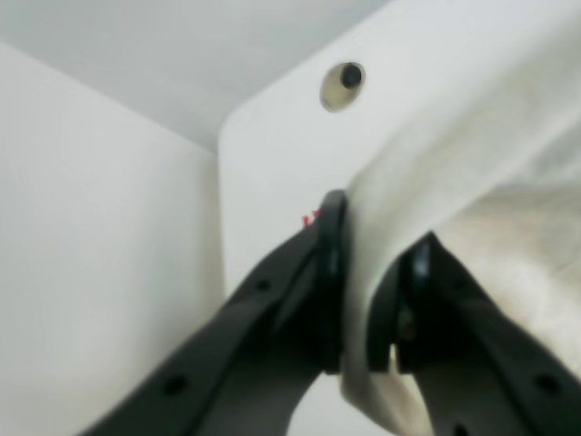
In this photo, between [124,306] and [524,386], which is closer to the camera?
[524,386]

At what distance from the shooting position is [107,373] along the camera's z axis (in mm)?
596

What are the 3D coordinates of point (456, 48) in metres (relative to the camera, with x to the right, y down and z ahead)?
(0.184, -0.188, 0.459)

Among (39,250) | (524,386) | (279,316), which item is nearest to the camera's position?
(524,386)

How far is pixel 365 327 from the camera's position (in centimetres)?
9.4

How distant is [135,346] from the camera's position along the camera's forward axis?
63.2 centimetres

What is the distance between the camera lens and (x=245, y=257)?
2.012 ft

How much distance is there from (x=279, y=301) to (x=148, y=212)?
65.2 cm

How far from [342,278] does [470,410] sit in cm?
3.9

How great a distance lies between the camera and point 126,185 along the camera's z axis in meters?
0.69

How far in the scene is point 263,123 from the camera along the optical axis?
69.4 centimetres

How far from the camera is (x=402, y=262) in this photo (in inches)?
3.62

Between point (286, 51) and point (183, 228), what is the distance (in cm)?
32.1

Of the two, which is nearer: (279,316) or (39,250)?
(279,316)

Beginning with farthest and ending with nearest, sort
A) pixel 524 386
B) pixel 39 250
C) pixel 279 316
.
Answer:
pixel 39 250 > pixel 279 316 > pixel 524 386

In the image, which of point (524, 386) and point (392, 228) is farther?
point (392, 228)

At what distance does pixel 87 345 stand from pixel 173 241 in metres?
0.19

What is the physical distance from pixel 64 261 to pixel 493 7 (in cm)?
59.3

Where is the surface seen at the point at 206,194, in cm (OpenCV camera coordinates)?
(-14.1, -3.9, 78.6)

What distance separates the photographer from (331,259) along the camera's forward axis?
93 millimetres

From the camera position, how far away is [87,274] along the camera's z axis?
2.005 feet

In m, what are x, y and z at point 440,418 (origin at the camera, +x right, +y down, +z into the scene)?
(0.032, 0.043, 0.084)

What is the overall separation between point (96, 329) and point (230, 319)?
1.933ft
